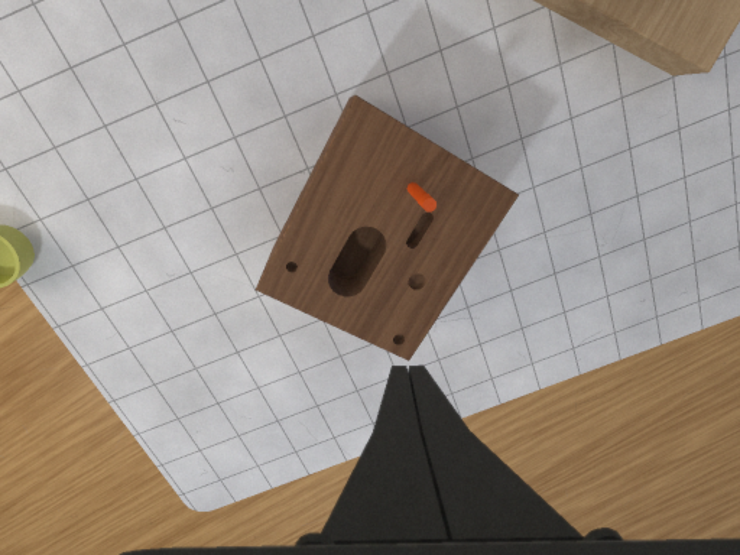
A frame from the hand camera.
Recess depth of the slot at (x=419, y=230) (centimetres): 0.9
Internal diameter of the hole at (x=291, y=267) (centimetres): 0.5
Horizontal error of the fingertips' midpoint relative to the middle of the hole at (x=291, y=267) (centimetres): 4.0
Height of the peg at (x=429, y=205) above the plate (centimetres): 3.8
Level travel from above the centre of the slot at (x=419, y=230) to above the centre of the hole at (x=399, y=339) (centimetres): 5.9
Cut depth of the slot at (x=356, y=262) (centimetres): 2.9
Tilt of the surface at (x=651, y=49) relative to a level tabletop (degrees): 89
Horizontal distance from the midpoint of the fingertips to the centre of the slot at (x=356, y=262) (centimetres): 1.0
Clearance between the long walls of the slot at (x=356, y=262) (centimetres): 1.9
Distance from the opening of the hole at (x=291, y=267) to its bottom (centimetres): 0.4
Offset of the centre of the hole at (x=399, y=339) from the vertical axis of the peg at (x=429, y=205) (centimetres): 7.8
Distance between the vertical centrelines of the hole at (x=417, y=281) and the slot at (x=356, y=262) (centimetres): 3.2
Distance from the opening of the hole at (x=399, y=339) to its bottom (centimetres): 0.5
